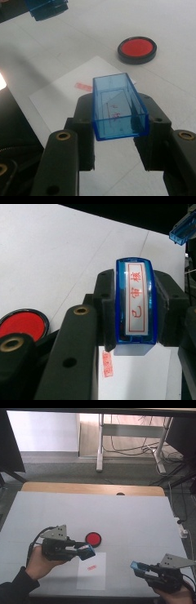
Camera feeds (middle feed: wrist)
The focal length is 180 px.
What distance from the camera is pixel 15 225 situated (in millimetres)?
432

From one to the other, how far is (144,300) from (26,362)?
63 millimetres

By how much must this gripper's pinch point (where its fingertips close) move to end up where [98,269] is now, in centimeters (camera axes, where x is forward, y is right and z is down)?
(25.0, -1.6, -6.0)

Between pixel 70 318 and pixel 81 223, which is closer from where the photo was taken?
pixel 70 318

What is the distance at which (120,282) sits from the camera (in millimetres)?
101

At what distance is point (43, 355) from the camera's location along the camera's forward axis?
7.3 cm

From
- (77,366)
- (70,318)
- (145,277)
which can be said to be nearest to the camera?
(77,366)

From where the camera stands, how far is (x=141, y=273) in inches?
3.98

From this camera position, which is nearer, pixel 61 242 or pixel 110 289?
pixel 110 289

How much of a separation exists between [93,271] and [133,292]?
26.1cm

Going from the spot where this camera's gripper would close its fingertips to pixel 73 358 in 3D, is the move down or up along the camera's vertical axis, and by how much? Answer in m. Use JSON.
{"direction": "down", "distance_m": 0.022}

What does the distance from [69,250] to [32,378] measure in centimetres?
35.4

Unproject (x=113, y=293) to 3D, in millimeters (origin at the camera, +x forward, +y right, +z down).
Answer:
(90, 8, -4)

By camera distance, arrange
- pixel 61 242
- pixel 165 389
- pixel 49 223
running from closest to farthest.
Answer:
pixel 165 389, pixel 61 242, pixel 49 223

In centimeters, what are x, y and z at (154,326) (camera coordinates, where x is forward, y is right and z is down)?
(9.3, 3.1, 1.3)

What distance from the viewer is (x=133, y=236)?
45.1 cm

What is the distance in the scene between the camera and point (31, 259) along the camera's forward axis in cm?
36.0

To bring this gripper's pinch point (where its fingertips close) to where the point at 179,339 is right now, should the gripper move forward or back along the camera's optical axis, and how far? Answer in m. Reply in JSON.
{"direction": "back", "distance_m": 0.021}

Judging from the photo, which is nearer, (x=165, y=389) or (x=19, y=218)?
(x=165, y=389)

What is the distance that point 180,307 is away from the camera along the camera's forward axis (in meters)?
0.081

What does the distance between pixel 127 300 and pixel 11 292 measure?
25.8 centimetres

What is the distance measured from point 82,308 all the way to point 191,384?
0.056 metres

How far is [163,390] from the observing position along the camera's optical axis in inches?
8.48

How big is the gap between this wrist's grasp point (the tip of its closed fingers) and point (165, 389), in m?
0.174

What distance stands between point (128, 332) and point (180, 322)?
0.028 metres

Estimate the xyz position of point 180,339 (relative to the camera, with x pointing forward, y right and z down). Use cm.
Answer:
(8.4, 4.1, 1.9)

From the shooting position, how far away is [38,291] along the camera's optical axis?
30.8 centimetres
